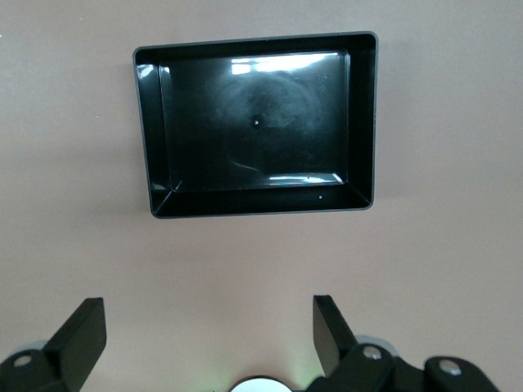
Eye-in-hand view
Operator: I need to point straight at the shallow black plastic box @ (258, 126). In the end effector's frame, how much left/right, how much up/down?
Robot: Right 5.7 centimeters, up 8.9 centimeters.
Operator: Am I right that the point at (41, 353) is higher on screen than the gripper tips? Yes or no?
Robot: No.
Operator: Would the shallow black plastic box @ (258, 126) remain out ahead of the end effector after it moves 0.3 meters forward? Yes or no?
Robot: Yes.
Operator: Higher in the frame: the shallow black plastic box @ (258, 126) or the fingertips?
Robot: The shallow black plastic box @ (258, 126).
